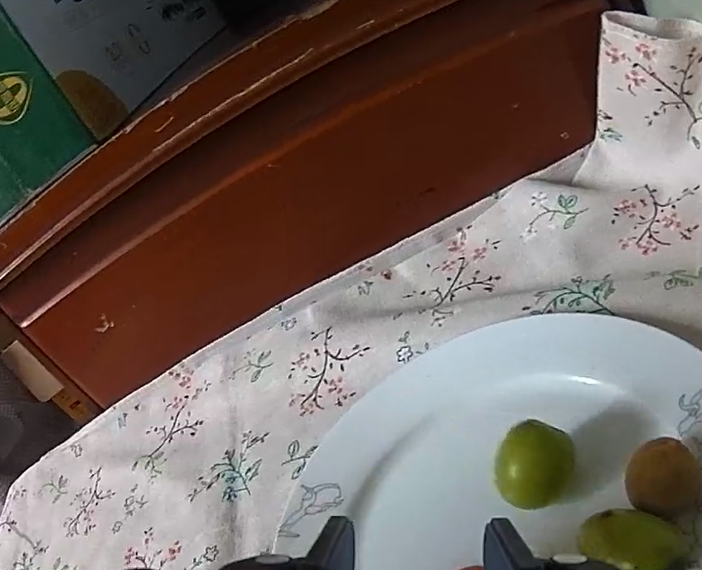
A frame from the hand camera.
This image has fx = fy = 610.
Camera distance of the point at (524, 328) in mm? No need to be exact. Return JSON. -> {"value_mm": 273}
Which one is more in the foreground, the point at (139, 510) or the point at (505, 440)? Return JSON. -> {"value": "point at (505, 440)"}
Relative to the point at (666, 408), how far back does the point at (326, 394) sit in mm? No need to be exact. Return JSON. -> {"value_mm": 124}
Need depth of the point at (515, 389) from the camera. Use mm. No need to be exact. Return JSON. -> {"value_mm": 261}
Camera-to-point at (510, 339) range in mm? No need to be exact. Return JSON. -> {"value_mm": 275}
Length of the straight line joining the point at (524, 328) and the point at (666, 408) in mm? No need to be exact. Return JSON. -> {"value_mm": 80}
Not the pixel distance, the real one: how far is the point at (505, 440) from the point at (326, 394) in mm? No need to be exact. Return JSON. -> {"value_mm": 137}
